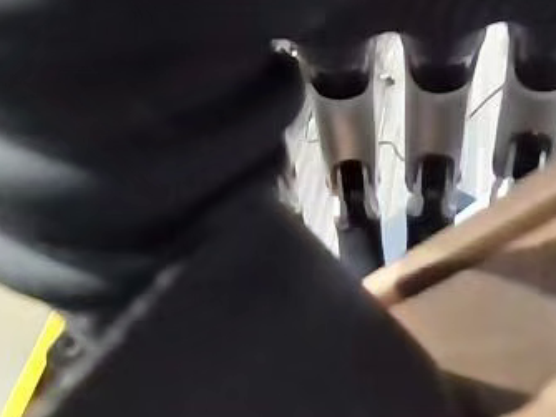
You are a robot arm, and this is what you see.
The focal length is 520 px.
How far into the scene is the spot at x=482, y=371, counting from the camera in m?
0.085 m
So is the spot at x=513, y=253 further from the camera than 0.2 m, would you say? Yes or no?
no
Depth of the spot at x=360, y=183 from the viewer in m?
0.142 m
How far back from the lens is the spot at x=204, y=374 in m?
0.060 m
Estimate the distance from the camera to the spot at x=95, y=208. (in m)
0.066 m
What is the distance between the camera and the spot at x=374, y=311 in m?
0.078 m
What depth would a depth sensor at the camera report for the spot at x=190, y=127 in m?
0.068 m
